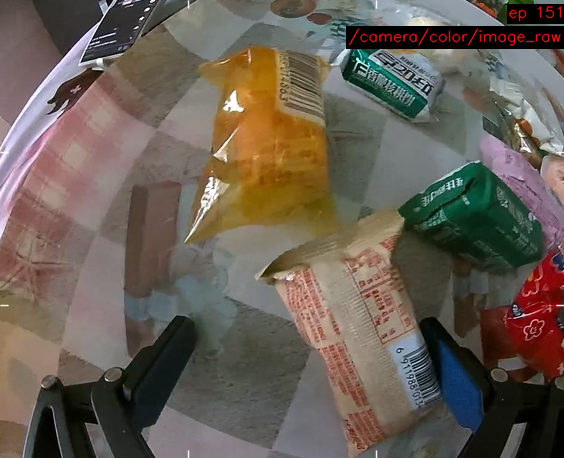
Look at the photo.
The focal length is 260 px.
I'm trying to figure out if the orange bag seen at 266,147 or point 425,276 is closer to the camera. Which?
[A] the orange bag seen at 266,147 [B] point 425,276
[A]
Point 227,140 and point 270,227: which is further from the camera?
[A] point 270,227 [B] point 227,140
[A]
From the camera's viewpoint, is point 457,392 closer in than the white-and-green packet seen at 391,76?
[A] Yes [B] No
[A]
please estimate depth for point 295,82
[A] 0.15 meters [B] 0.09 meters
[B]
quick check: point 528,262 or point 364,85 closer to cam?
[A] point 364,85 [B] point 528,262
[B]
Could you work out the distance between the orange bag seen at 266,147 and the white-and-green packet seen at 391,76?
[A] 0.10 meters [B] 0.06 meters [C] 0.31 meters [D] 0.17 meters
[A]
